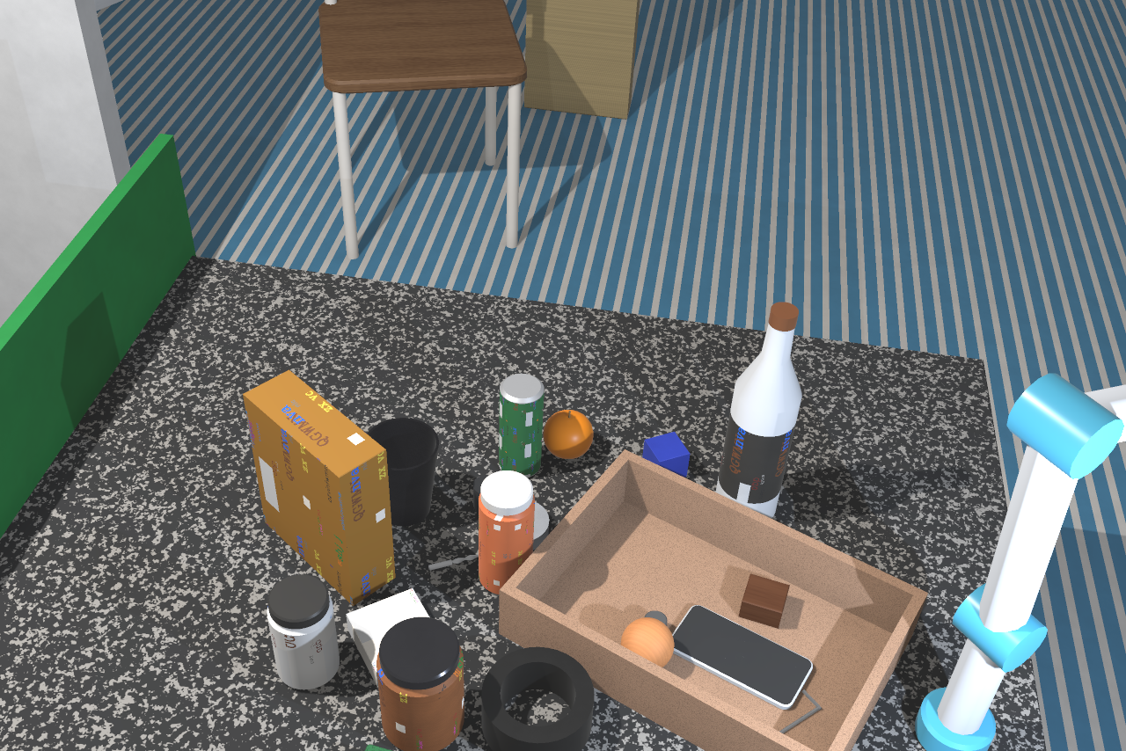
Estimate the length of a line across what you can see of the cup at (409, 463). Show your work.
True size: about 12.2 cm
Edge pixels: (397, 418), (425, 517)
Apparent size = sqrt((425 - 397)^2 + (517 - 418)^2) = 103 px
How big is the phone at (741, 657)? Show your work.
True size: about 14.6 cm
Edge pixels: (678, 626), (802, 687)
Apparent size = sqrt((802 - 678)^2 + (687 - 626)^2) = 138 px
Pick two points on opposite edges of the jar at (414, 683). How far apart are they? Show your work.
True size: about 8.0 cm
Edge pixels: (379, 684), (463, 682)
Apparent size = sqrt((463 - 379)^2 + (684 - 682)^2) = 84 px
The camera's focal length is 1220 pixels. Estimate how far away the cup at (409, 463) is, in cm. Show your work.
Distance from the camera = focal length * true size / apparent size = 1220 * 12.2 / 103 = 144.5 cm
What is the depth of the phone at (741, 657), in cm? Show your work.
Distance from the camera = focal length * true size / apparent size = 1220 * 14.6 / 138 = 129.1 cm
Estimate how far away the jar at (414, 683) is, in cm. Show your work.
Distance from the camera = focal length * true size / apparent size = 1220 * 8.0 / 84 = 116.2 cm
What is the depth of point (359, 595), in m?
1.35
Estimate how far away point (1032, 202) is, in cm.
319.7
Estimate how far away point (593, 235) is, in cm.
299.5
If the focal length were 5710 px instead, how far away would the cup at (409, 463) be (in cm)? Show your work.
Distance from the camera = focal length * true size / apparent size = 5710 * 12.2 / 103 = 676.3 cm
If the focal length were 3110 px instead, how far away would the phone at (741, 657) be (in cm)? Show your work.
Distance from the camera = focal length * true size / apparent size = 3110 * 14.6 / 138 = 329.0 cm
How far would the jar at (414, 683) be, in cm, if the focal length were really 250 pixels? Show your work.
Distance from the camera = focal length * true size / apparent size = 250 * 8.0 / 84 = 23.8 cm
